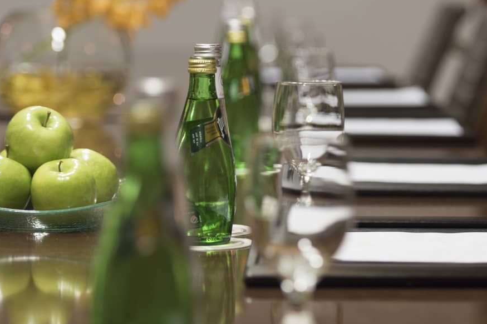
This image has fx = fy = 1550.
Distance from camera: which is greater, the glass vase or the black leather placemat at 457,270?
glass vase

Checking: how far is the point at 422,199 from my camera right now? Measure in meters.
1.76

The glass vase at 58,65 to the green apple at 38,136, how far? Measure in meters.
0.97

